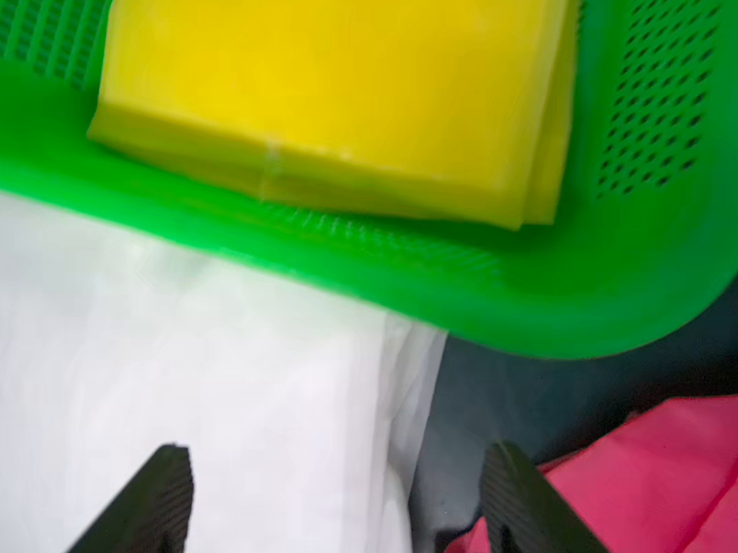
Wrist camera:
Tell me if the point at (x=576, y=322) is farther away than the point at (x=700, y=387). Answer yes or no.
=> no
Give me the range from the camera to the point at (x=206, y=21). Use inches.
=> 9.3 inches
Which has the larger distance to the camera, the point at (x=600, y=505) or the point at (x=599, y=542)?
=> the point at (x=600, y=505)
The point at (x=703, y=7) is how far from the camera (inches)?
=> 7.1 inches
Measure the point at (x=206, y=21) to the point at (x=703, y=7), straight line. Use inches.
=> 8.9 inches
